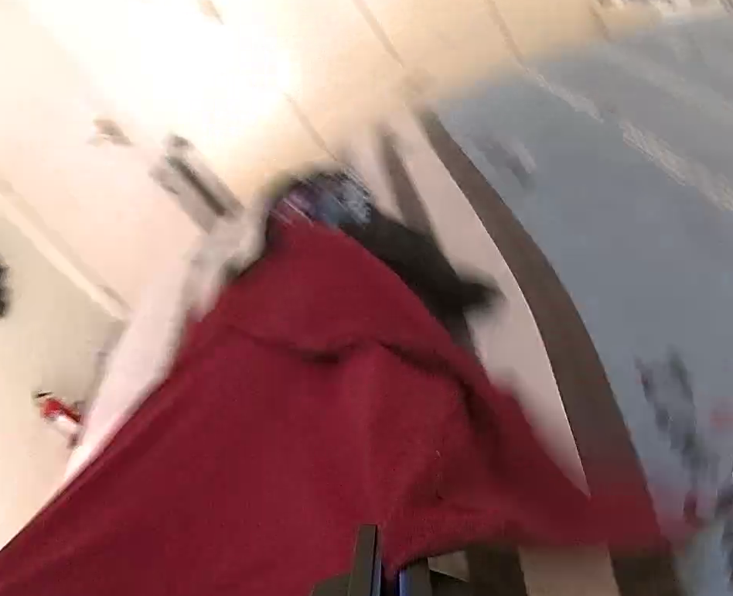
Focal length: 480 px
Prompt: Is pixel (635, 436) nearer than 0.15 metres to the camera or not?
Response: No

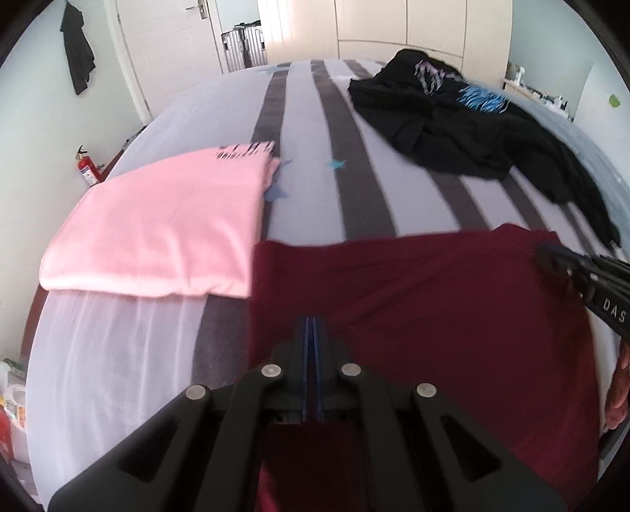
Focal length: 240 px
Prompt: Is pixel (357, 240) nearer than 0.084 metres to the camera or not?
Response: No

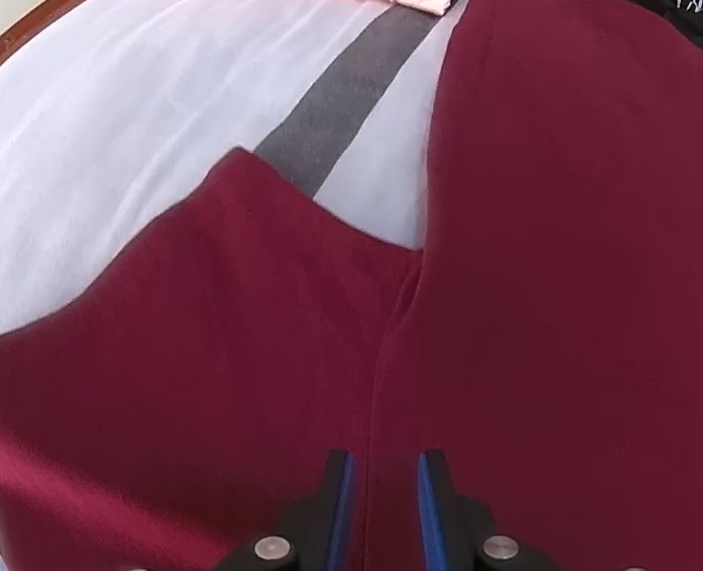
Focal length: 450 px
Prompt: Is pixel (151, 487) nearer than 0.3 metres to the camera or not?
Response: Yes

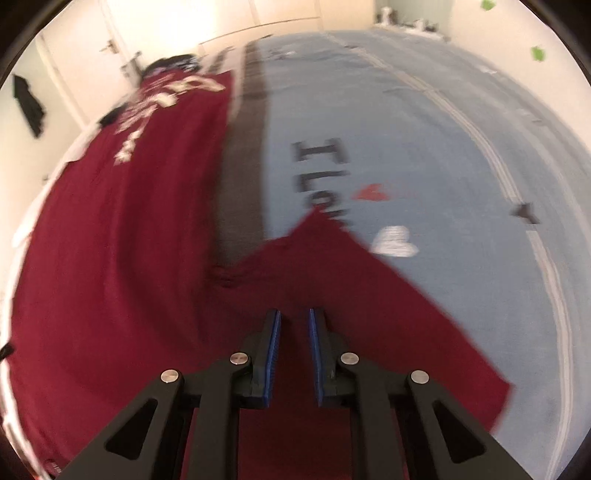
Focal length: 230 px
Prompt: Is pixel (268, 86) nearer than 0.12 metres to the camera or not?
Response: No

